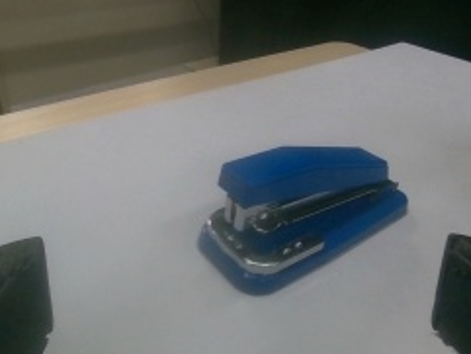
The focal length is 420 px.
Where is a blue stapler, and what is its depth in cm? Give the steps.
Position in the image: (315, 196)
Endpoints: (205, 254), (373, 154)
Size in the image = √((373 − 205)² + (254 − 154)²) = 196 px
Physical size ≈ 11.6 cm
Depth = focal length × physical size / size in the image = 420 × 11.6 / 196 = 24.9 cm
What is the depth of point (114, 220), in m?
0.259
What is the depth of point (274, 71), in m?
0.523
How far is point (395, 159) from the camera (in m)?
0.323
